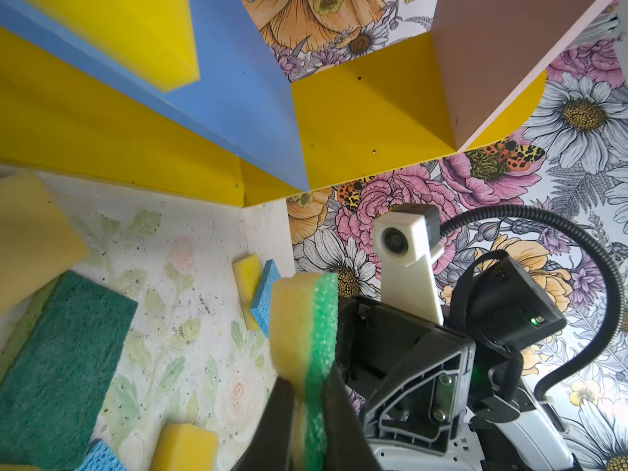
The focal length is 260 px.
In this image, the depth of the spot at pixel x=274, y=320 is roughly 0.086 m.
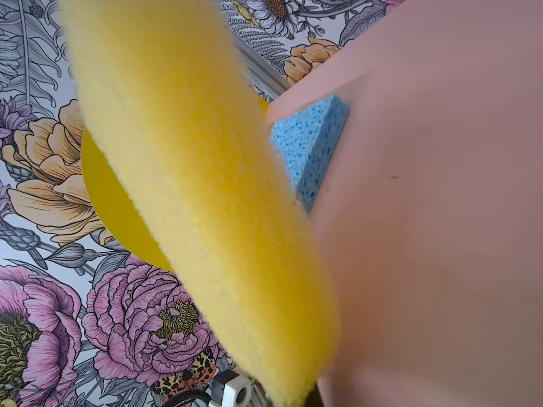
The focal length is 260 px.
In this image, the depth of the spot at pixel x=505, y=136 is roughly 0.072 m.
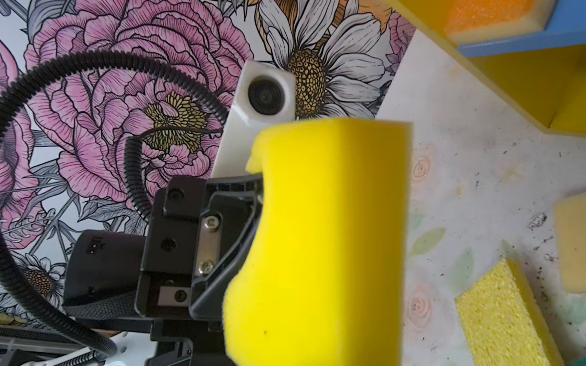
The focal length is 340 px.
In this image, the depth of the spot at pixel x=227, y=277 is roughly 0.140 m.
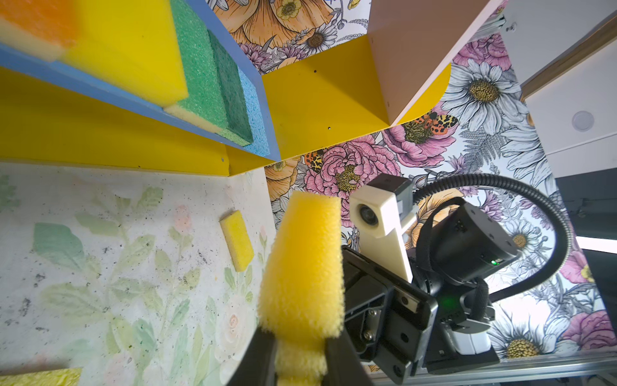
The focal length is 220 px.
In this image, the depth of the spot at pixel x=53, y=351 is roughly 0.186 m.
